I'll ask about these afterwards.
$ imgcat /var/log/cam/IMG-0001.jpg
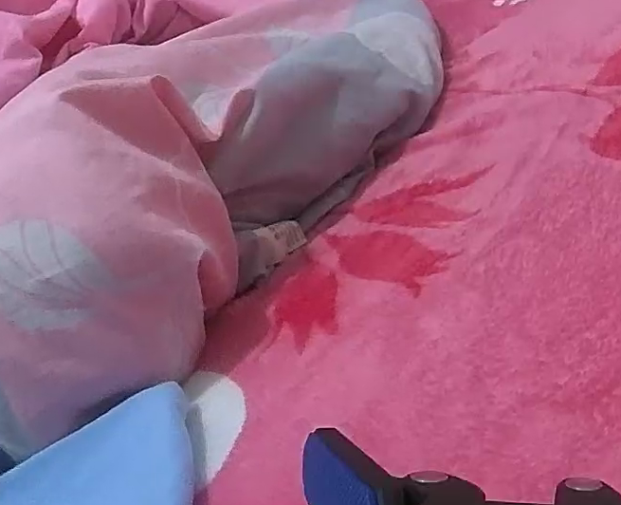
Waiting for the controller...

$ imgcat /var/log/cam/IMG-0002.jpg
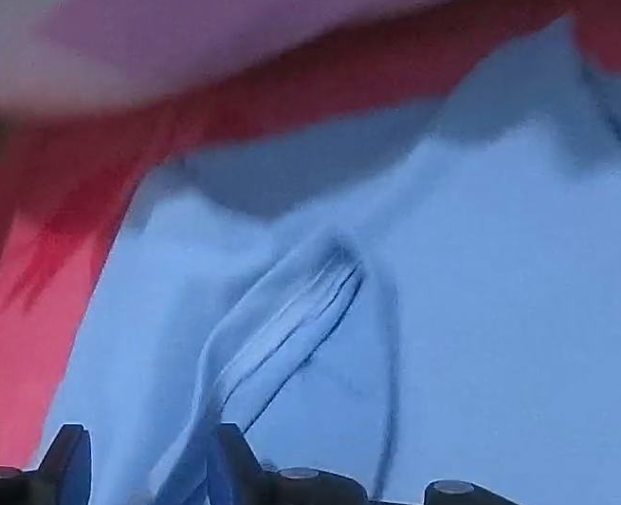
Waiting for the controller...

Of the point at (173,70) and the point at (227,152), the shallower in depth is the point at (173,70).
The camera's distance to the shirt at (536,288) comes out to 18.0 cm.
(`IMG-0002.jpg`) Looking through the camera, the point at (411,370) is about 18.4 cm away.
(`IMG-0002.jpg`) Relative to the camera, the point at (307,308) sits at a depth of 20.2 cm.
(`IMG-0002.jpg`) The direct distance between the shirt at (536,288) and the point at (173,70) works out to 11.3 cm.
